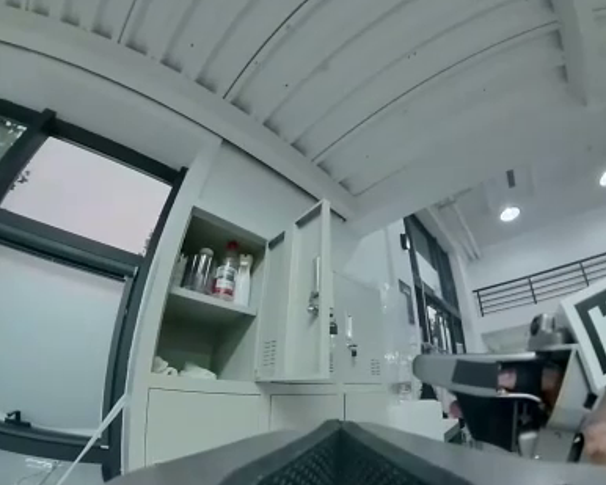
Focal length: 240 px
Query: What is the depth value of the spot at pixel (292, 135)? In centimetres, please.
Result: About 166.4 cm.
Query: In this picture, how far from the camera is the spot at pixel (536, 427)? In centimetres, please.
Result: About 8.8 cm.
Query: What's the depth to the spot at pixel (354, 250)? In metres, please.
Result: About 1.961 m.
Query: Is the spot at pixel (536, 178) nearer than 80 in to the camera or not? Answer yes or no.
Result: No.
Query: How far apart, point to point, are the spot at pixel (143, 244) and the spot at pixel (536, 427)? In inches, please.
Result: About 60.4 in.
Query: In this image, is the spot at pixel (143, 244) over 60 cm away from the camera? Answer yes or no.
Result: Yes.
